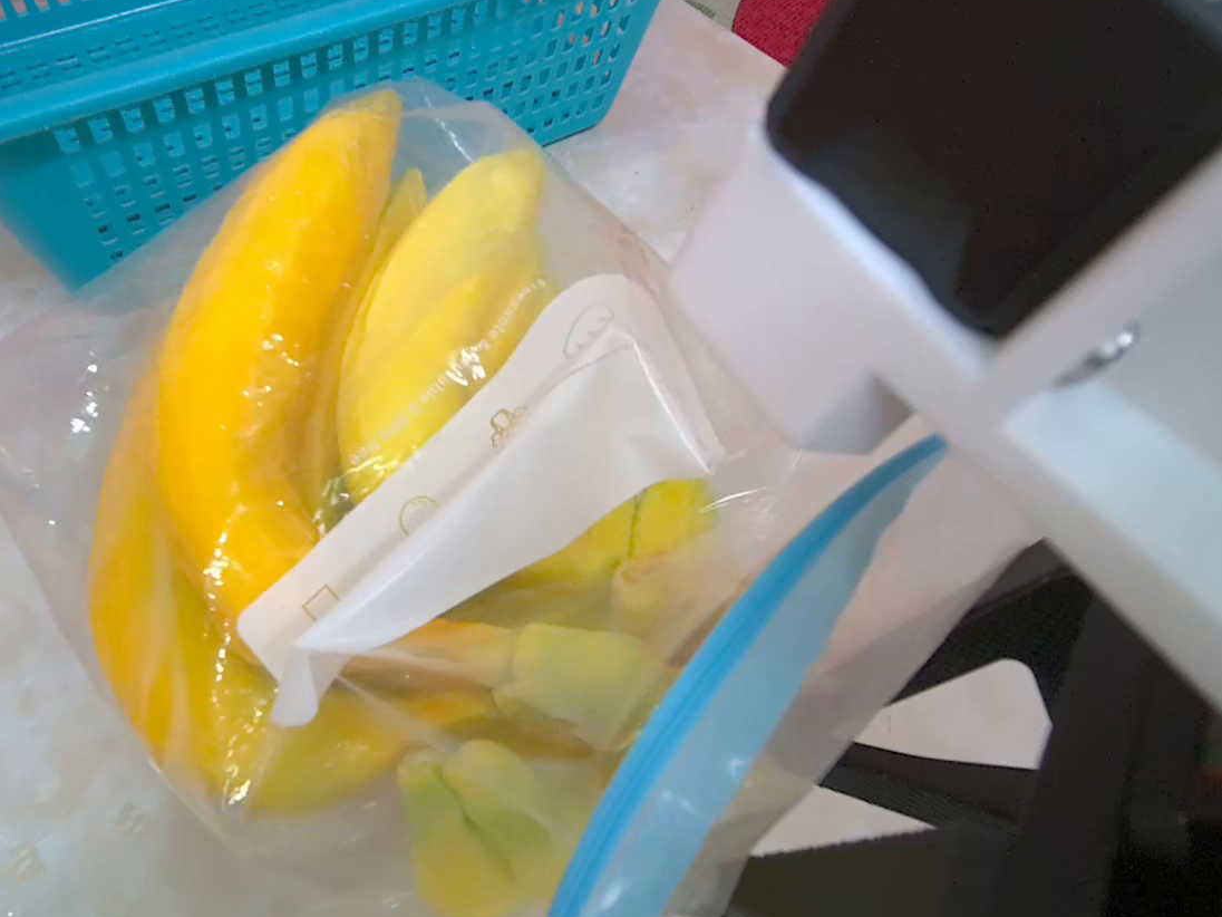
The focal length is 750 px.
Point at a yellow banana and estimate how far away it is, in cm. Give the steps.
Position in the image: (280, 264)
Endpoints: (206, 596), (299, 136)
Apparent size = √((299 - 206)² + (596 - 136)²) = 469 px
Physical size ≈ 10.5 cm
Distance from the camera = focal length · physical size / apparent size = 750 · 10.5 / 469 = 16.8 cm
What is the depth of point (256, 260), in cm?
16.4
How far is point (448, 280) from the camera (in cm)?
16.8
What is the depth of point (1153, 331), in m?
0.060
